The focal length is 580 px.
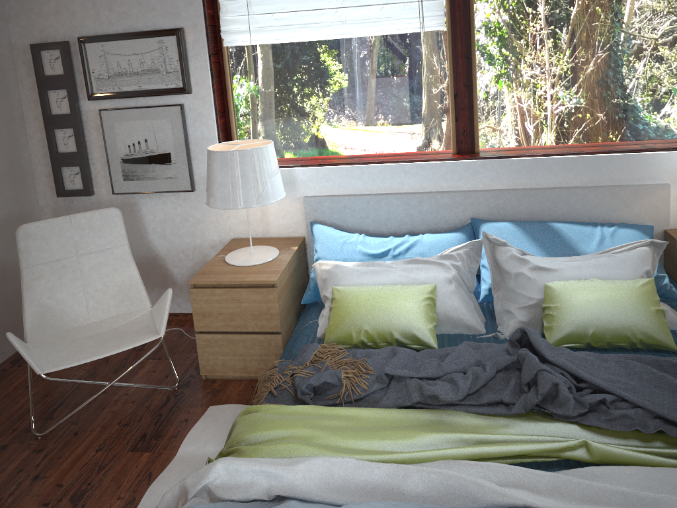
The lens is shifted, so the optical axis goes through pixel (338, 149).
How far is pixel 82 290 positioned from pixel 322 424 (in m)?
1.70

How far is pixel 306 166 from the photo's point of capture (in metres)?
3.20

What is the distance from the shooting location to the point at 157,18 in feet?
10.4

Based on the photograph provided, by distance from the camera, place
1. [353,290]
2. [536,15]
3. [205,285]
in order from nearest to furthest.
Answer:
1. [353,290]
2. [205,285]
3. [536,15]

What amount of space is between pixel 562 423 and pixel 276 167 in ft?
5.49

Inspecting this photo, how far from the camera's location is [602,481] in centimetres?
155

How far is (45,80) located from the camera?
10.8 feet

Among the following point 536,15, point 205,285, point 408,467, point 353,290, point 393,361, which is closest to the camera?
point 408,467

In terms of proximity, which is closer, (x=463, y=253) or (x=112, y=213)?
(x=463, y=253)

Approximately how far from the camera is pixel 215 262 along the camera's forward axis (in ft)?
9.63

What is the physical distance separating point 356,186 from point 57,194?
5.86ft

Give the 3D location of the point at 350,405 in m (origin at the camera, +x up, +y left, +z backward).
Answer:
(-0.87, -0.04, -1.97)

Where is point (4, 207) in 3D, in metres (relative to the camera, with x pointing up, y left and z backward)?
(-0.32, 1.86, -3.22)

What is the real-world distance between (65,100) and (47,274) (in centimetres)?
100

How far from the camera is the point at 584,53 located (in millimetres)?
2979

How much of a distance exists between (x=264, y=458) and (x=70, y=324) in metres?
1.63

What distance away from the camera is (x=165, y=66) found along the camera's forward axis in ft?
10.4

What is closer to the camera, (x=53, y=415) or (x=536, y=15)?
(x=53, y=415)

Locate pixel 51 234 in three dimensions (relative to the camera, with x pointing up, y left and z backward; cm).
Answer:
(-43, 145, -292)

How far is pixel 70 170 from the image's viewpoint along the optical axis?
133 inches

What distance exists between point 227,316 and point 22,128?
5.72ft

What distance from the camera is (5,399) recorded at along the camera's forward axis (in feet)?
9.12
